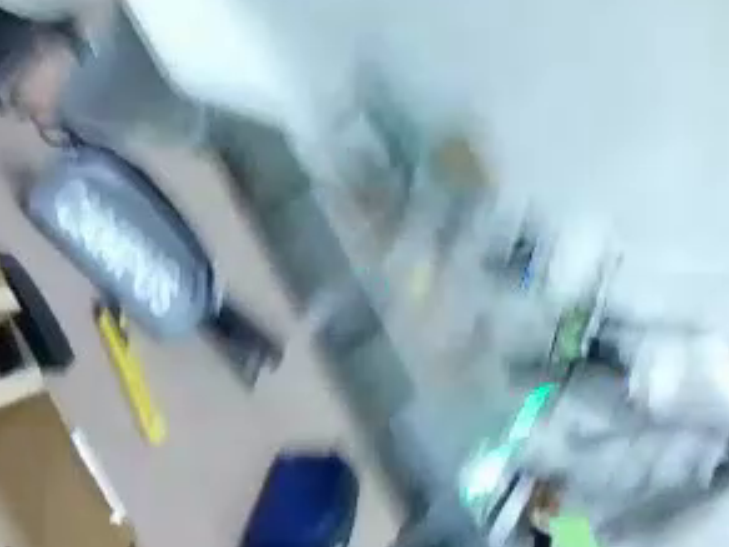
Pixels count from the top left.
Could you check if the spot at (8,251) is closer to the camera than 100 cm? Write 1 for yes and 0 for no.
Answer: 1
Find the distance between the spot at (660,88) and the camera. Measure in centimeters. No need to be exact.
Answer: 319 cm
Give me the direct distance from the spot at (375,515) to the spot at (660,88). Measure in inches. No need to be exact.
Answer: 99 in
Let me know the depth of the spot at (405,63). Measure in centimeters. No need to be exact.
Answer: 352 cm
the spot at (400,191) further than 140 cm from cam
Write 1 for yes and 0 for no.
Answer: 1
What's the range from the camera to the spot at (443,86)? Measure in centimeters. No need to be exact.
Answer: 347 cm
